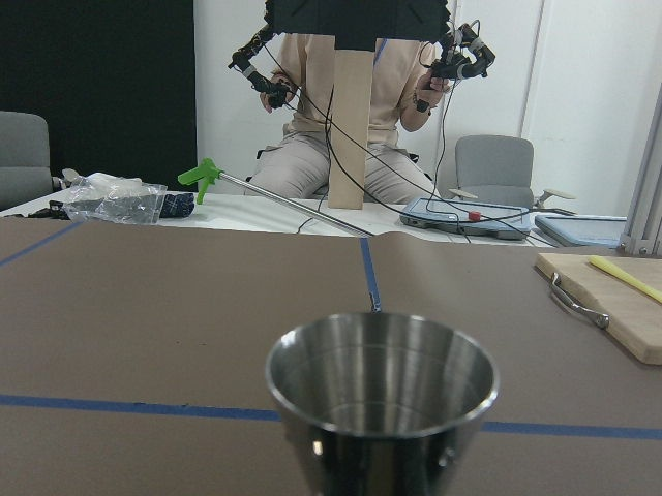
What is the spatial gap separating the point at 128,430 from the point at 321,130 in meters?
1.453

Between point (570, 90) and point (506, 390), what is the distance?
256.5cm

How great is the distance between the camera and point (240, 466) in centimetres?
26.4

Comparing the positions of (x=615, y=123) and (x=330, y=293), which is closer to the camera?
(x=330, y=293)

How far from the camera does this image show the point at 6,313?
41.5 centimetres

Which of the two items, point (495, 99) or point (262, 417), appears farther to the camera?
point (495, 99)

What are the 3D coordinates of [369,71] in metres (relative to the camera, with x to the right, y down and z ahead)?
(0.094, -0.441, 1.184)

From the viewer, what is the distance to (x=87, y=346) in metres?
0.371

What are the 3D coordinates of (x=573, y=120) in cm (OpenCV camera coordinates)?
(126.9, -68.4, 251.9)

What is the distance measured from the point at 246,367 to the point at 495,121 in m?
2.460

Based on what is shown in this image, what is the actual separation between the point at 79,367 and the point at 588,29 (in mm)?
2769

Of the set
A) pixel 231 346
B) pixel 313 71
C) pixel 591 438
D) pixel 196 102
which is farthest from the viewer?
pixel 196 102

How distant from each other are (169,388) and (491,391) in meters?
0.213

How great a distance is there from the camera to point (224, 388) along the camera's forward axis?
13.06 inches

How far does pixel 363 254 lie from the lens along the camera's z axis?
61.4 centimetres

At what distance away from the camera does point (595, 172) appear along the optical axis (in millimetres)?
2613

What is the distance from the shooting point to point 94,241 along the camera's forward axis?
60.6 cm

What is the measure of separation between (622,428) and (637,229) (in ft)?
1.408

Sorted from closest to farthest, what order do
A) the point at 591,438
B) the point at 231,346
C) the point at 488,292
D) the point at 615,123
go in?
1. the point at 591,438
2. the point at 231,346
3. the point at 488,292
4. the point at 615,123

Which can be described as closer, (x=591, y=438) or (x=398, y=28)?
(x=591, y=438)

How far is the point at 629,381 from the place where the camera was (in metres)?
0.364

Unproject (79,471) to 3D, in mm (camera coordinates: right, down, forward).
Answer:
(-134, 117, 254)

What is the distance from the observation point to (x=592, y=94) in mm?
2480
